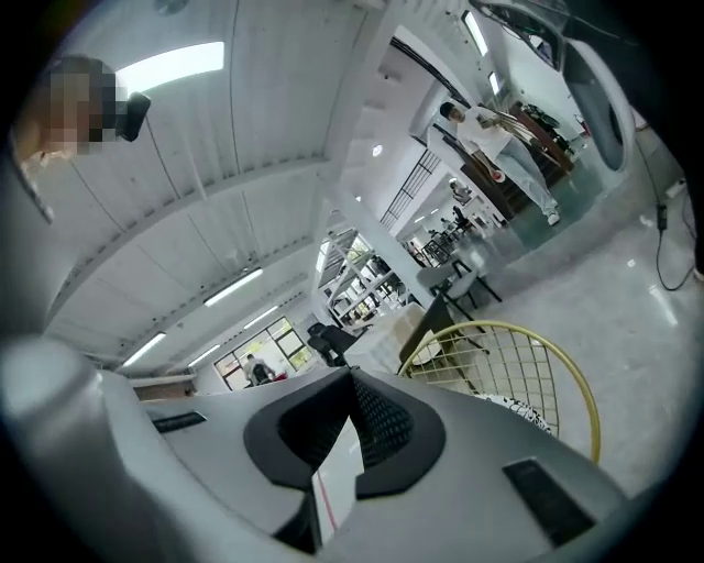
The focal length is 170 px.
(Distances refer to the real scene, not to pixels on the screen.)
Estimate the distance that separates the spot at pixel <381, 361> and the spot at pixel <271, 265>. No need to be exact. That's roughly 2.8 m.
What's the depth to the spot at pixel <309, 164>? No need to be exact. 1.8 m from the camera.
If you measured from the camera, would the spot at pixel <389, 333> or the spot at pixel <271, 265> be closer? The spot at pixel <389, 333>.
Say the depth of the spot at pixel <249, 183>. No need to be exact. Around 1.4 m.
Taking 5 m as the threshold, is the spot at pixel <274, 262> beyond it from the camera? No.
